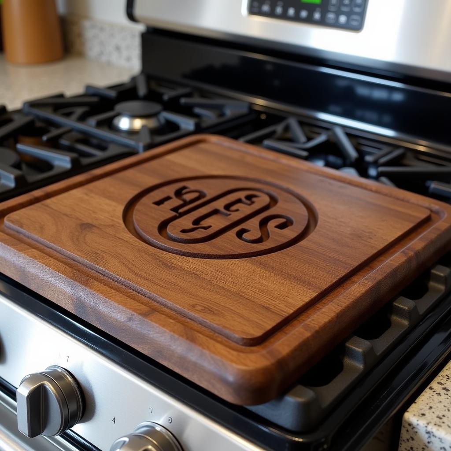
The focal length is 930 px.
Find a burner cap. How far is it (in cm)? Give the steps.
Location: (138, 115)
Endpoints: (112, 119), (161, 114)
Size in pixels = sqrt((161 - 112)**2 + (119 - 114)**2) = 49 px
True size ~ 6.3 cm
Distance = focal length * true size / size in pixels = 930 * 6.3 / 49 = 119.6 cm
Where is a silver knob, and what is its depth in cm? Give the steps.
Location: (49, 402)
Endpoints: (22, 433), (71, 375)
Size in pixels = sqrt((71 - 22)**2 + (433 - 375)**2) = 76 px
True size ~ 6.8 cm
Distance = focal length * true size / size in pixels = 930 * 6.8 / 76 = 83.2 cm
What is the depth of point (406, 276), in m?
0.850
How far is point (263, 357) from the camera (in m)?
0.744
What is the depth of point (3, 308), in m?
0.874
